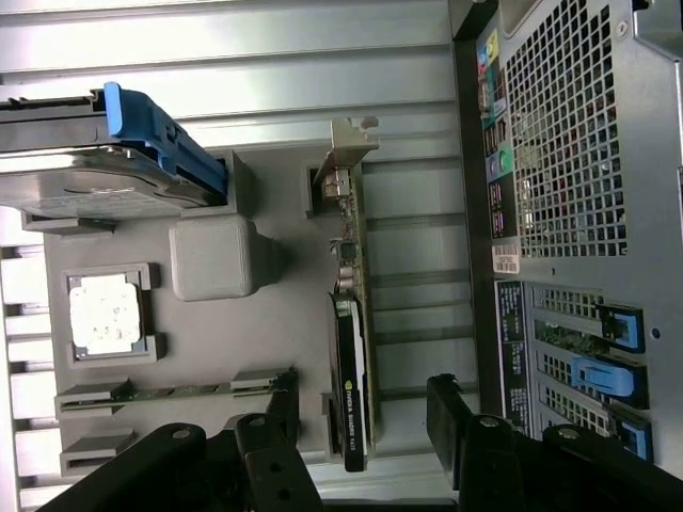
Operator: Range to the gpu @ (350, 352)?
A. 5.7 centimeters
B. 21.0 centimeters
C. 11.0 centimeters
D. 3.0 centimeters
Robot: B
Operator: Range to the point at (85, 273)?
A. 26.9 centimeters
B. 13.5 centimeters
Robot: A
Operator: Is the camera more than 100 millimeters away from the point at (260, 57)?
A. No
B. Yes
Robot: B
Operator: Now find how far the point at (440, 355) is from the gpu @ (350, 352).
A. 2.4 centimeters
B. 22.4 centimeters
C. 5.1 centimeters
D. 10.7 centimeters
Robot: D
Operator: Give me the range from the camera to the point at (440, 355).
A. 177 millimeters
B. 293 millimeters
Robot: B
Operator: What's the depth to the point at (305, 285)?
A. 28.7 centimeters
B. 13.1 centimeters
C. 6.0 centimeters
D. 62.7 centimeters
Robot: A
